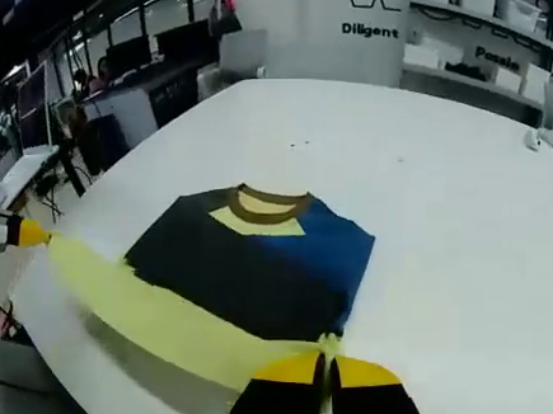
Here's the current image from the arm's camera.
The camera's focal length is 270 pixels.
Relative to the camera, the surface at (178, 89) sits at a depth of 212.9 cm.
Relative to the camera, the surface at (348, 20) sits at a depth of 203.5 cm.
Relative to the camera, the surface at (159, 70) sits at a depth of 217.3 cm.
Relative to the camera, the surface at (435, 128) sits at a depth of 60.7 cm.
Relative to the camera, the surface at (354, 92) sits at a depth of 86.0 cm.
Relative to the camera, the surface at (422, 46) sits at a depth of 161.2 cm.
